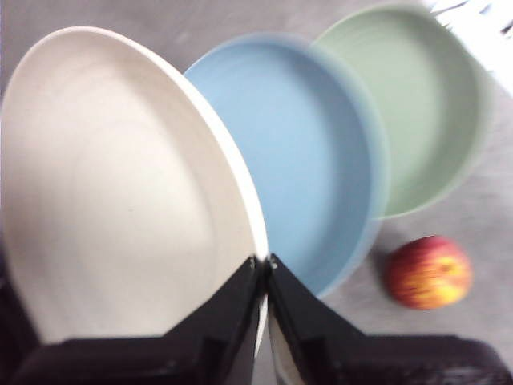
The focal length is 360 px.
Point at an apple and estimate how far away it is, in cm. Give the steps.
Position in the image: (428, 272)
Opposite edges: (417, 239), (436, 307)
Apparent span = √((436 − 417)² + (307 − 239)²) = 71 px
Actual span ≈ 6.9 cm
Distance = focal length × actual span ÷ apparent span = 360 × 6.9 ÷ 71 = 35.0 cm
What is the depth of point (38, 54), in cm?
16.0
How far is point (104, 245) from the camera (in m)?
0.198
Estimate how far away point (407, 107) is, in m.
0.352
